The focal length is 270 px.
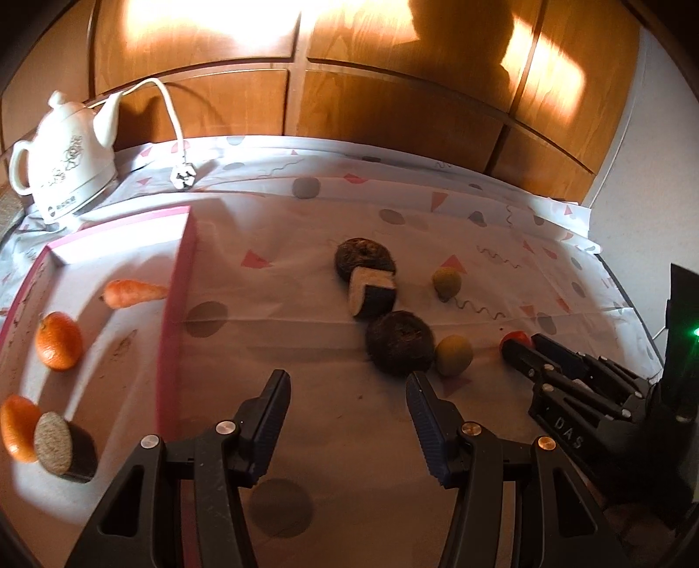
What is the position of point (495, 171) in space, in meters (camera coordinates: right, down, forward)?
(0.306, -0.274, 0.441)

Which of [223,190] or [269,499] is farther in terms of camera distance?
[223,190]

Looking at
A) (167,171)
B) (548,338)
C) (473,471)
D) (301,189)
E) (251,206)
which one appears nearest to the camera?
(473,471)

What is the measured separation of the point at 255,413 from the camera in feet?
0.268

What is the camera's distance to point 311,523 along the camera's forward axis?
0.095 meters

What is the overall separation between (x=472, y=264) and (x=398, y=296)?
4.40 inches

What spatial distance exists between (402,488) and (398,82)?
491 millimetres

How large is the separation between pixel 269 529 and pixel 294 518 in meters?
0.014

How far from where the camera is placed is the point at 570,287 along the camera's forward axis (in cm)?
29.2

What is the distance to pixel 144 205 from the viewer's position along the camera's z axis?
0.695 ft

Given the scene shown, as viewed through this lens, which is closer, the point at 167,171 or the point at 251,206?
the point at 251,206

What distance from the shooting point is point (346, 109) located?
343 millimetres

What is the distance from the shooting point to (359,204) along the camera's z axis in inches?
11.30

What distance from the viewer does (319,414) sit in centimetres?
13.5

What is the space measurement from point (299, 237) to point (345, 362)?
4.99 inches

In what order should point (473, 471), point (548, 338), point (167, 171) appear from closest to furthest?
point (473, 471) → point (548, 338) → point (167, 171)

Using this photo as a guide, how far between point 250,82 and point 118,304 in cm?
36.7

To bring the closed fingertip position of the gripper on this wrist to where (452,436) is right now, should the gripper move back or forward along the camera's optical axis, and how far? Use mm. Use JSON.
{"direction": "back", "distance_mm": 58}

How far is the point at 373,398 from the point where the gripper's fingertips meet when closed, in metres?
0.031

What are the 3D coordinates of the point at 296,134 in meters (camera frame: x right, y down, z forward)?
(-0.082, -0.278, 0.369)

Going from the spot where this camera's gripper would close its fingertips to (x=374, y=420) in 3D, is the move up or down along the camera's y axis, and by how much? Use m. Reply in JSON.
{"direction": "down", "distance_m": 0.030}

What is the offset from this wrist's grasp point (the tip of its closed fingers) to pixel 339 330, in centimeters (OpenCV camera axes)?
(-0.4, -1.8, 4.5)

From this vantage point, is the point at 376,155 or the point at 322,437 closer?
the point at 322,437

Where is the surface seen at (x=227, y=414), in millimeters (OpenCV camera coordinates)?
(-63, 58, 123)

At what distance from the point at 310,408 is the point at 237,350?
5.5cm

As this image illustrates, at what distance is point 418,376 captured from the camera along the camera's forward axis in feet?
0.363

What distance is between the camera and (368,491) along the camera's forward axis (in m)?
0.111
